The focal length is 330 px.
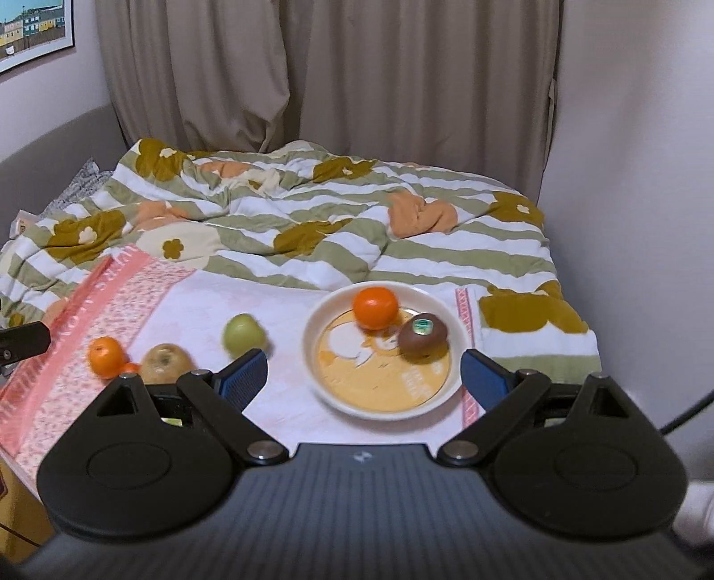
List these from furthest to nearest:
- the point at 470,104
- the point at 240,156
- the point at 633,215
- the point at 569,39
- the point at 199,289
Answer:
the point at 240,156
the point at 470,104
the point at 569,39
the point at 633,215
the point at 199,289

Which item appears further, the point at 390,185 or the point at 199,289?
the point at 390,185

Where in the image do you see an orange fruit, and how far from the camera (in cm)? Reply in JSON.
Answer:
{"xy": [375, 308], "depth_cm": 40.3}

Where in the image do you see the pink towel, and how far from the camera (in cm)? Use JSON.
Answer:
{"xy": [286, 357], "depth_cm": 39.4}

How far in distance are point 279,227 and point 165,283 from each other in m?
0.466

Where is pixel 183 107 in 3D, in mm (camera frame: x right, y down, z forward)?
(-835, -787, 1259)

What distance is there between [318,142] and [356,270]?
35.79 inches

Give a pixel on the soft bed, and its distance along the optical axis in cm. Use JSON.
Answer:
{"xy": [313, 214], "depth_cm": 98.7}

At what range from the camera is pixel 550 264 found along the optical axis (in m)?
0.797

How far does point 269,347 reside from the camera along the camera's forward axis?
0.404 meters

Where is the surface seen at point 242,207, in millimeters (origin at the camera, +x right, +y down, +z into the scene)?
(-376, -214, 1004)

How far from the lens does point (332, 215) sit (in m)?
0.981

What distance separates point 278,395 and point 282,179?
37.63 inches

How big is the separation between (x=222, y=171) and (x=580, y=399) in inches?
50.34

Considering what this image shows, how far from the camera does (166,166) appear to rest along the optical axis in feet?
3.429

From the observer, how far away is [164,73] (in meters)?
1.172

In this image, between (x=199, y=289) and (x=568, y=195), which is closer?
(x=199, y=289)

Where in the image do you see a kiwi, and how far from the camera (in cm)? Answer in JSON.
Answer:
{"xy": [422, 336], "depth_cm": 36.6}

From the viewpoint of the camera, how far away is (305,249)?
0.840 metres

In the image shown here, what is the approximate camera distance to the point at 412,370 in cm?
37.7

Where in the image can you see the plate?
(324, 379)

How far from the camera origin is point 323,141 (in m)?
1.444
